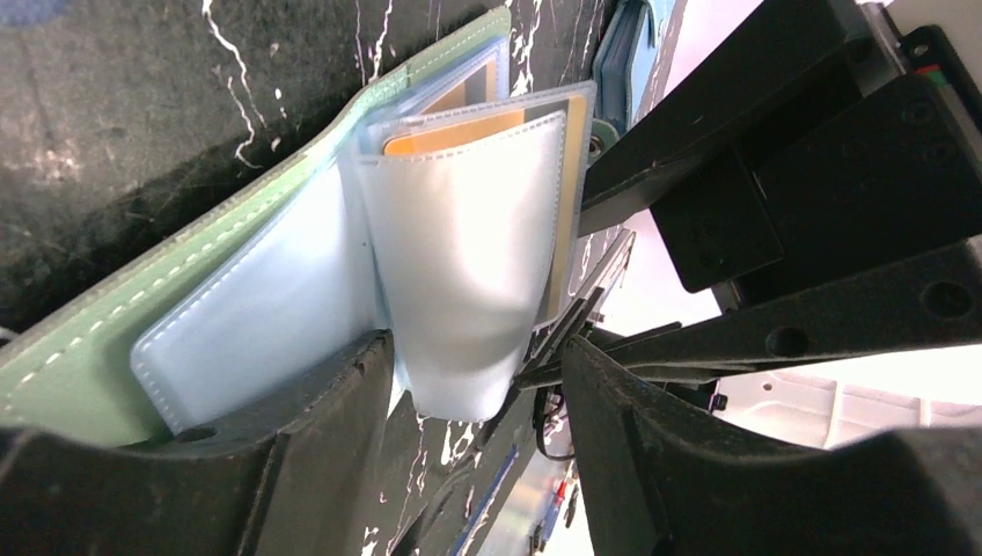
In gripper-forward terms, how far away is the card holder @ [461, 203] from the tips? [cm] 0.9 cm
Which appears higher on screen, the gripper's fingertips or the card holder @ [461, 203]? the card holder @ [461, 203]
